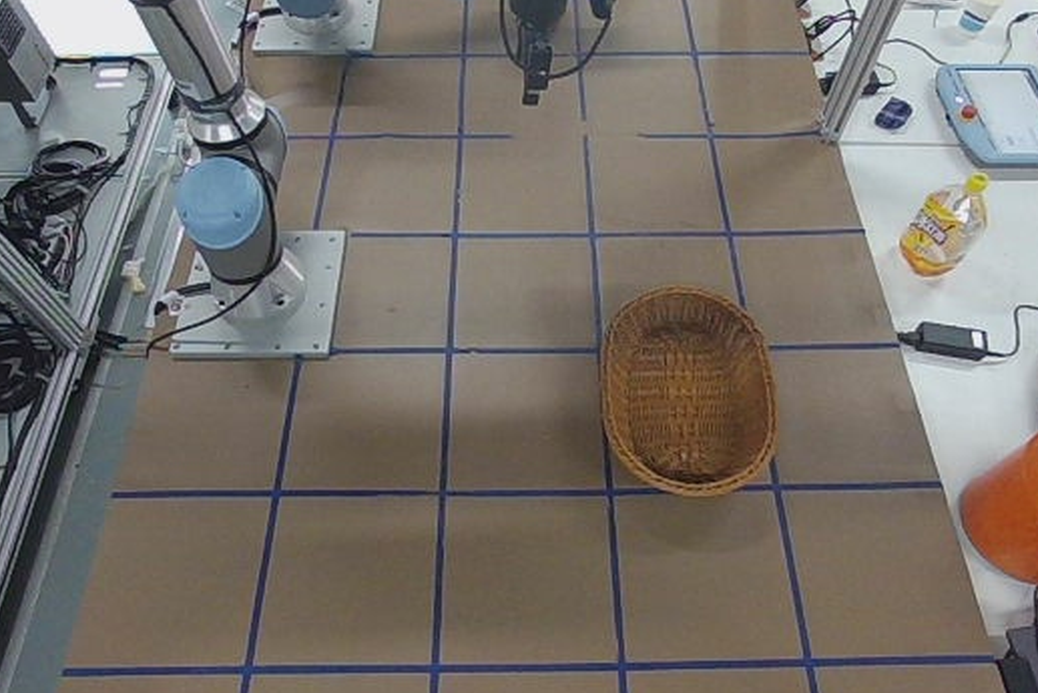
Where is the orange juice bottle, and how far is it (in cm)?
(948, 225), 126.0 cm
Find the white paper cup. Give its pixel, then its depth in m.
(986, 3), 1.641 m
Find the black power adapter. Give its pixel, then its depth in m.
(950, 340), 1.253 m
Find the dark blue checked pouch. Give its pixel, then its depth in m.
(896, 111), 1.522 m
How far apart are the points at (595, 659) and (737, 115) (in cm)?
106.4
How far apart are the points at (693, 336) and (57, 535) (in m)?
1.675
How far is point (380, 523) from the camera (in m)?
1.043
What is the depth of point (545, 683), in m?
0.936
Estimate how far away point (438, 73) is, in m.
1.514
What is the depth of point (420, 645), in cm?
96.0
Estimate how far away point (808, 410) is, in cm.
112.3
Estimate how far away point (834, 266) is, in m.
1.258
